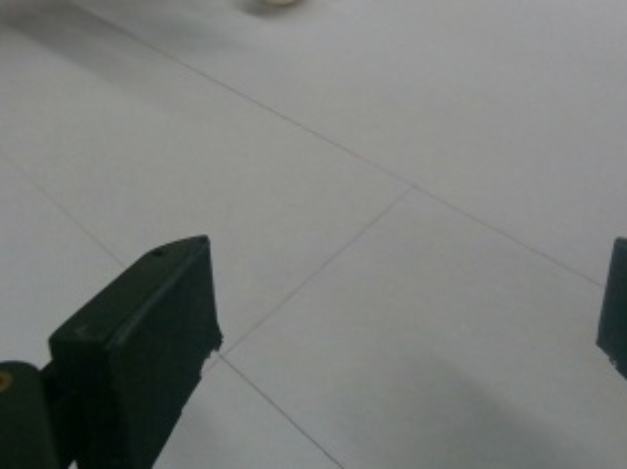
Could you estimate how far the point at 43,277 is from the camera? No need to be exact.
about 17 cm
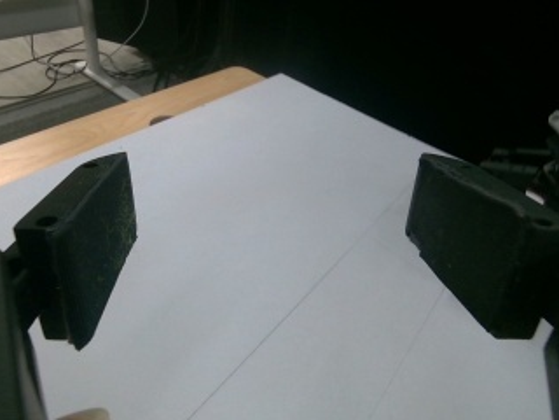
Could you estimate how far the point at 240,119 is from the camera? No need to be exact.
about 54 cm
